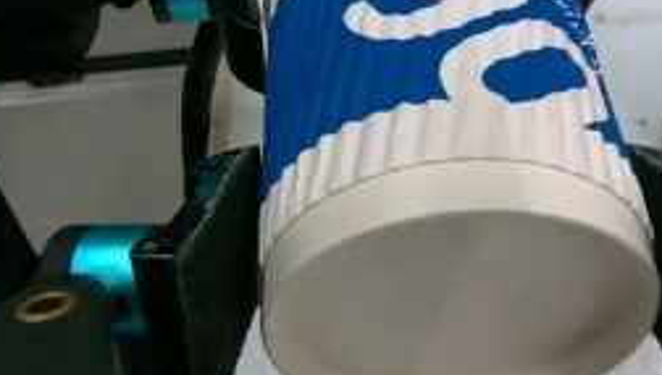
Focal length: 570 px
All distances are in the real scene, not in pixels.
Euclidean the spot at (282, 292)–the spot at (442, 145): 3.1 cm
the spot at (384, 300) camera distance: 8.4 cm
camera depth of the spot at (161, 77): 153.7 cm
